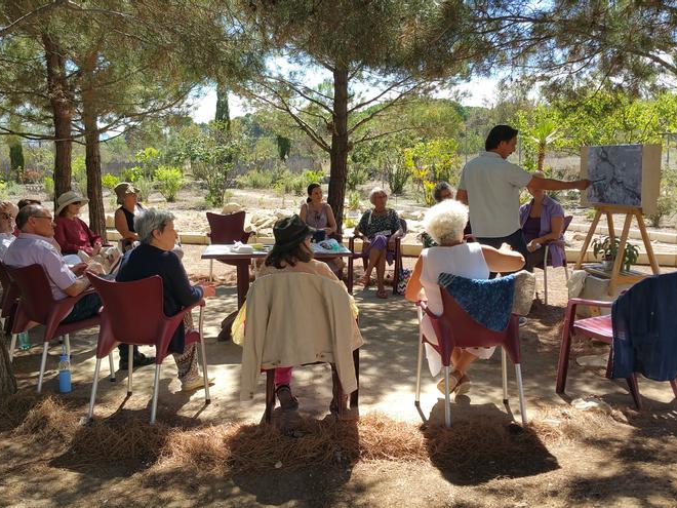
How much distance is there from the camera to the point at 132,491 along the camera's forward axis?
103 inches

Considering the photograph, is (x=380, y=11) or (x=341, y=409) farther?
(x=380, y=11)

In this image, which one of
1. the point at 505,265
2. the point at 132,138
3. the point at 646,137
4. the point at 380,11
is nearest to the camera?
the point at 505,265

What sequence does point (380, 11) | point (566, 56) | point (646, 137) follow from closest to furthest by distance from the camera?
point (380, 11) < point (566, 56) < point (646, 137)

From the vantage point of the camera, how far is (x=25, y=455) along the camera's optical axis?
2.96 meters

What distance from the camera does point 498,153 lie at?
4.50 meters

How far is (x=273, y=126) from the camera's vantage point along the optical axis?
28.4ft

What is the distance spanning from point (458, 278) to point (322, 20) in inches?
94.6

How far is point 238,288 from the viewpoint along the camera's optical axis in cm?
492

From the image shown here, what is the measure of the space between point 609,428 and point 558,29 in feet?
10.3

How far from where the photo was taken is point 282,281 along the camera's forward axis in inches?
118

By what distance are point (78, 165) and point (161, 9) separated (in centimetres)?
1850

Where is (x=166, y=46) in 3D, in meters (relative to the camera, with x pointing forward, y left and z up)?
(4.02, 1.06, 1.28)

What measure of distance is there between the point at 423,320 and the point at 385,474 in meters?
0.99

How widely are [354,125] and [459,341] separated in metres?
5.02

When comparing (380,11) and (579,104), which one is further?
(579,104)

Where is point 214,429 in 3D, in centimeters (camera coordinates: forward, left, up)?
(318, 61, -86)

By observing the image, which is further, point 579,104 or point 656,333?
point 579,104

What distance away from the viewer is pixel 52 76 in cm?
659

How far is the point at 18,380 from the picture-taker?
400cm

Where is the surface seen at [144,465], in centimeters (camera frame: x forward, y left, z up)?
(286, 86, -93)

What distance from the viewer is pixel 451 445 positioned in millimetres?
2975

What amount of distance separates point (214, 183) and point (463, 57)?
445 inches
